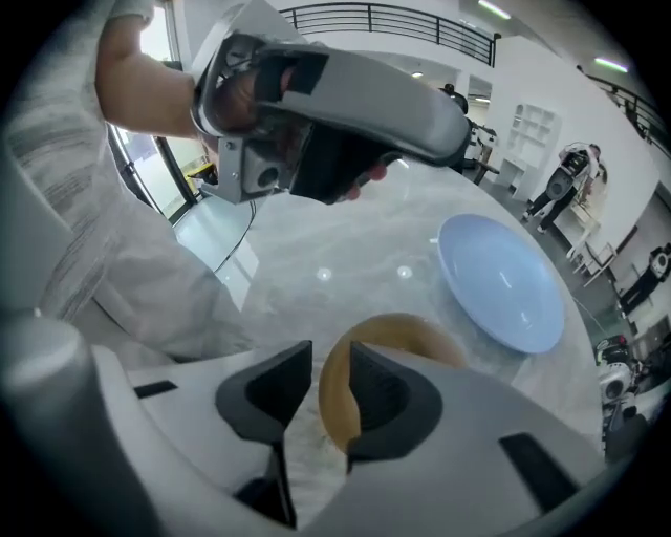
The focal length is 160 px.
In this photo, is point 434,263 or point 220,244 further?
point 220,244

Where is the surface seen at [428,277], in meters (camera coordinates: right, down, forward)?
(0.135, 0.020, 0.206)

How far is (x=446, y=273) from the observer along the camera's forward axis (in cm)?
17.5

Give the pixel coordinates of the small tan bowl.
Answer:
(404, 336)

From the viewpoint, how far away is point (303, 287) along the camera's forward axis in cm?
21.5

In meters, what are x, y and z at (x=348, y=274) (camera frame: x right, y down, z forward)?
(0.020, 0.015, 0.222)

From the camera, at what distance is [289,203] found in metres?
0.37

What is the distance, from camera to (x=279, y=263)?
247 millimetres

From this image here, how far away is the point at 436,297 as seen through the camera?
186 mm

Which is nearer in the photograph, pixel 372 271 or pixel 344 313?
pixel 344 313

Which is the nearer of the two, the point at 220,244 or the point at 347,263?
the point at 347,263

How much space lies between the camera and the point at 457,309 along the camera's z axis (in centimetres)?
17.0

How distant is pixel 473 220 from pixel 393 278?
204mm

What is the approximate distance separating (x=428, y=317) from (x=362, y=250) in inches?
5.36

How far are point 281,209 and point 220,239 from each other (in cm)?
185.7

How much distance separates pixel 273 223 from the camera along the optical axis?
320 millimetres

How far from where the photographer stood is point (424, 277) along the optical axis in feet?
0.68

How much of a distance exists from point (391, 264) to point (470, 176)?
13.033 feet
